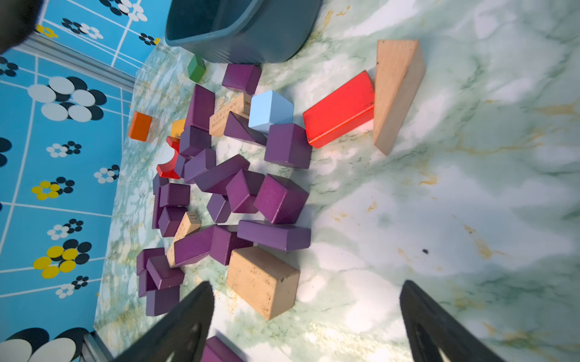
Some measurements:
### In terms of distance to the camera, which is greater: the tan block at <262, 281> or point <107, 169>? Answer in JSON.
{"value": "point <107, 169>"}

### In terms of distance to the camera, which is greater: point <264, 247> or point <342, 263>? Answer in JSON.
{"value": "point <264, 247>"}

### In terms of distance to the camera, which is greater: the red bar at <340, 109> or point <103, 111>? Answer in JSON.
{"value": "point <103, 111>"}

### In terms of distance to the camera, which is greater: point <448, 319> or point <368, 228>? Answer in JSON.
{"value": "point <368, 228>"}

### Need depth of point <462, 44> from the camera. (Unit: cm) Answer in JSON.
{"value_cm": 12.7}

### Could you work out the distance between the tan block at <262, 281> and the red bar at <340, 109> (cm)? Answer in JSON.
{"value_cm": 13.6}

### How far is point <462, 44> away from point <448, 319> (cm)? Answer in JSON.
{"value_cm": 14.6}

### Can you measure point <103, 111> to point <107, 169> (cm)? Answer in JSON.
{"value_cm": 17.1}

